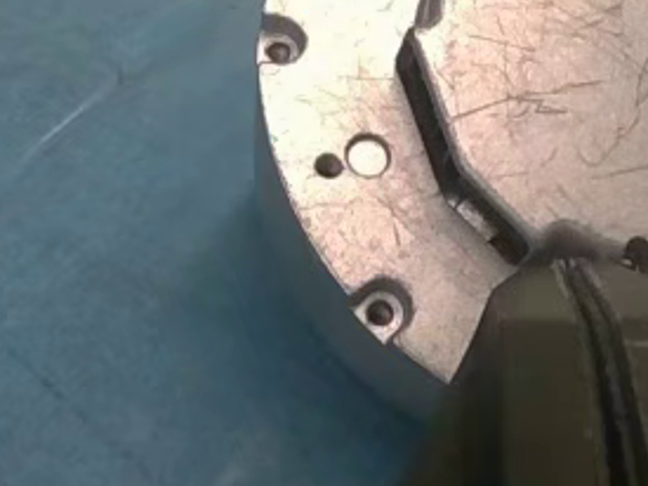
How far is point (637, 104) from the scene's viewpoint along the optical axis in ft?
0.363

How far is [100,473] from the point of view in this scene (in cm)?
12.5

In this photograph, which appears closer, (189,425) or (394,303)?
(394,303)

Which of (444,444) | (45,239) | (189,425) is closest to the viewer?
(444,444)

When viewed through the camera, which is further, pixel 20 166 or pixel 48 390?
pixel 20 166

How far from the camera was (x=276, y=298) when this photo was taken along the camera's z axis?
0.472ft

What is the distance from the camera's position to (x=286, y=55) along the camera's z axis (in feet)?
0.388

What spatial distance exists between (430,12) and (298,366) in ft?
0.177

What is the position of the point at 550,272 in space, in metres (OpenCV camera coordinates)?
(0.023, 0.003, 0.092)

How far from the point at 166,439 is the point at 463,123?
5.8 cm

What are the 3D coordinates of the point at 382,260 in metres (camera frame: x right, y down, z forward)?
(0.007, 0.002, 0.106)

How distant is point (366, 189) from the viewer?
0.360ft

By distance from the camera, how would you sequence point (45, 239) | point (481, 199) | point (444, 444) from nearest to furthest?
point (444, 444), point (481, 199), point (45, 239)

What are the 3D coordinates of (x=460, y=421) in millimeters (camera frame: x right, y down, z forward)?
(11, 14, 71)

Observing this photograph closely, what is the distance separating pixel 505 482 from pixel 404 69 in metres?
0.065

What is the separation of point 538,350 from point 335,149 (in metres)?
0.046

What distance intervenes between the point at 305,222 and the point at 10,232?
0.064 meters

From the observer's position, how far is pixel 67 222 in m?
0.154

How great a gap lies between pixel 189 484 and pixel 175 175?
57 mm

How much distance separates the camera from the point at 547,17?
11.5 centimetres

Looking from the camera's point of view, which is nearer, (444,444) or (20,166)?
(444,444)

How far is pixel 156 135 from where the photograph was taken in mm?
168

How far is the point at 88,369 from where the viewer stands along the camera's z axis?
136mm
